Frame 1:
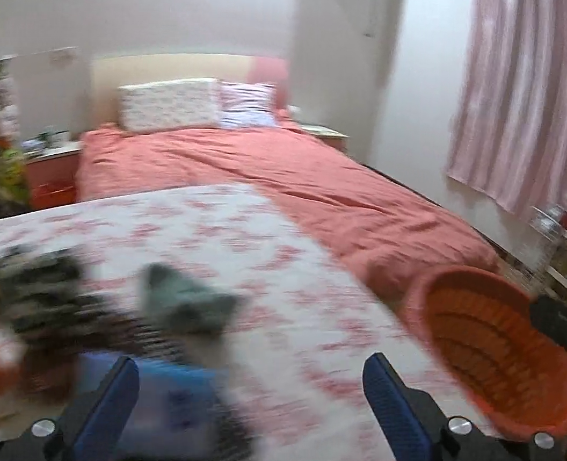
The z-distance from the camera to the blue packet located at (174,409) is fourteen centimetres.
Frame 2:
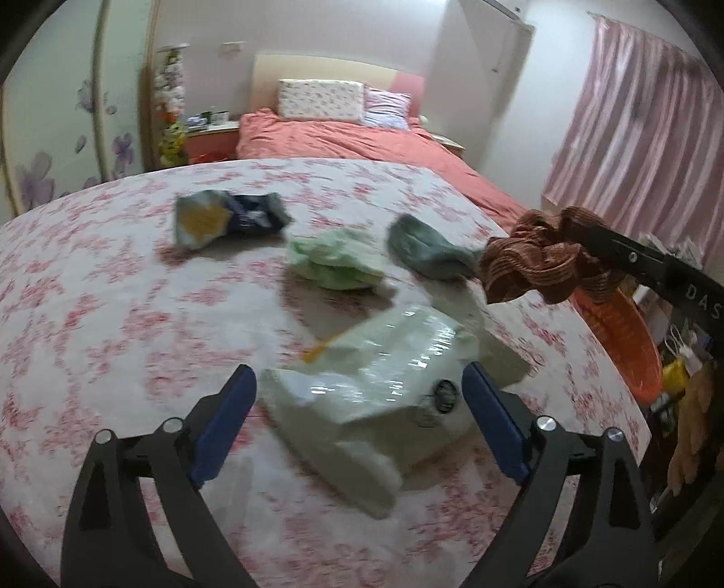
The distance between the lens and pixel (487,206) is one hundred fourteen centimetres.
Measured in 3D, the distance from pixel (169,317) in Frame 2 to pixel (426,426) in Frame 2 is eighteen centimetres.
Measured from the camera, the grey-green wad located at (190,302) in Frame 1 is twenty-three centimetres away.
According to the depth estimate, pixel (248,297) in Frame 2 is nineteen centimetres from the camera.
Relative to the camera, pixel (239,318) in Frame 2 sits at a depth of eighteen centimetres.
